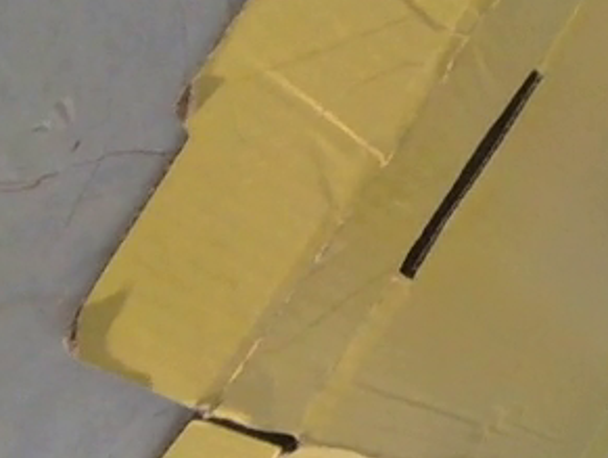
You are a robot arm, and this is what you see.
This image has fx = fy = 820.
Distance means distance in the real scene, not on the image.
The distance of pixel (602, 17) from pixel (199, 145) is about 11.5 cm.
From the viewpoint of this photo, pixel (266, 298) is 14.2 cm away.
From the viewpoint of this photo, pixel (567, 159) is 21.2 cm away.
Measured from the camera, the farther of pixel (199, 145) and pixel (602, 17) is pixel (602, 17).
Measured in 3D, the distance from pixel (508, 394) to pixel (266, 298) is 12.4 cm.
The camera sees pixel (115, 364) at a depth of 13.2 cm.
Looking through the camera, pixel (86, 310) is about 12.5 cm away.
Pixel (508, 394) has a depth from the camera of 24.0 cm.
